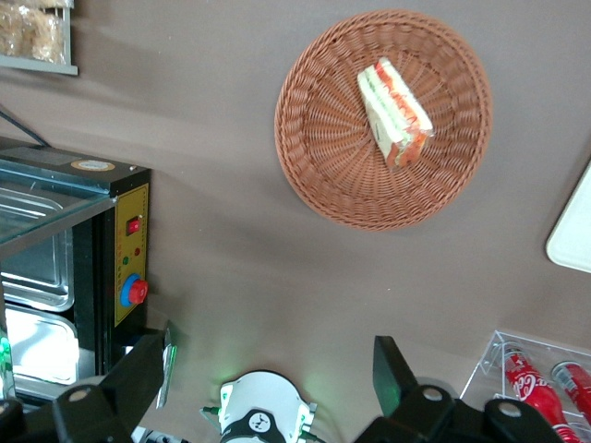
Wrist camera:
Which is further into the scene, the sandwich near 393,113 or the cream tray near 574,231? cream tray
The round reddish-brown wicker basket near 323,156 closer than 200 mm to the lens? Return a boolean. False
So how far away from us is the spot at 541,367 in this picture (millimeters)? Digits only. 644
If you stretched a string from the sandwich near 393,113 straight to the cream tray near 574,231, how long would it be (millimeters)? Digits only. 372
